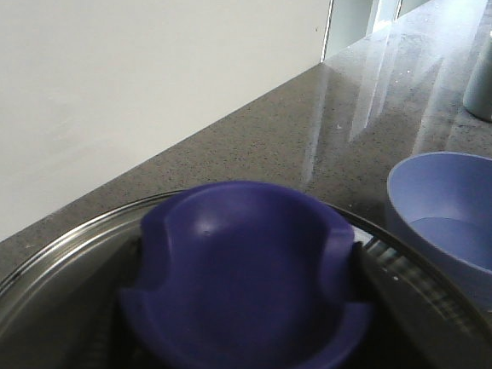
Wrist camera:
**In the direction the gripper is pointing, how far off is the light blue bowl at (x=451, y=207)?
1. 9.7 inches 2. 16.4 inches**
1

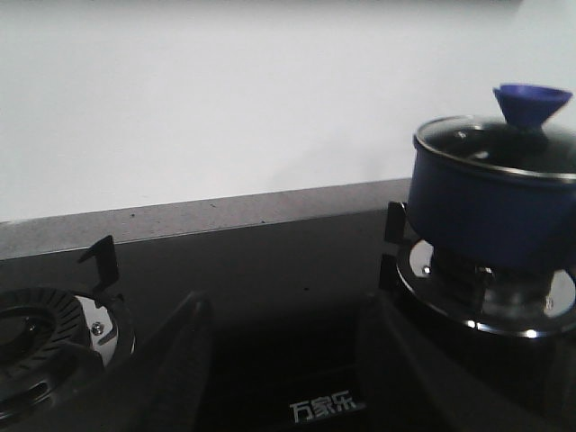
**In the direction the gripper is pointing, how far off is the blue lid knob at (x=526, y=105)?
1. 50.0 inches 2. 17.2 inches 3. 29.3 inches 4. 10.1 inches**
4

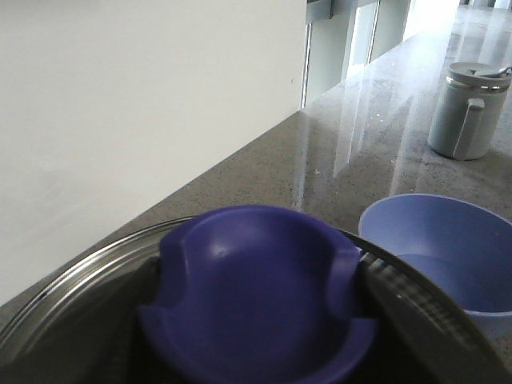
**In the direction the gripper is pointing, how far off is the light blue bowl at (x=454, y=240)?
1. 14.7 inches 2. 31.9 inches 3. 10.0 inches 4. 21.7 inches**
3

